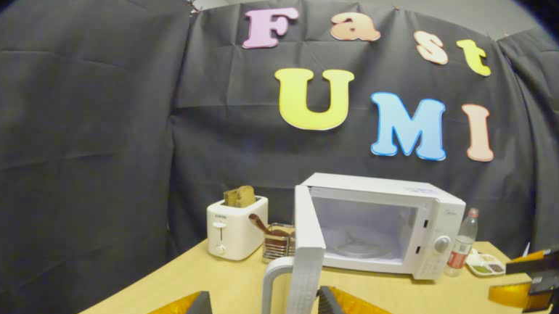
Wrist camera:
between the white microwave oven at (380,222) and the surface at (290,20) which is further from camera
The surface at (290,20).
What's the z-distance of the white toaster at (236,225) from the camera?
Roughly 62.6 centimetres.
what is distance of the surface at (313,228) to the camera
Roughly 27.9 centimetres.
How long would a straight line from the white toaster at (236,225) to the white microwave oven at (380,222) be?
Roughly 45.2 centimetres.
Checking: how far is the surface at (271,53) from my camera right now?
Roughly 108.3 centimetres.
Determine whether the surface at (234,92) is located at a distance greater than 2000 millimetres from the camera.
Nope.
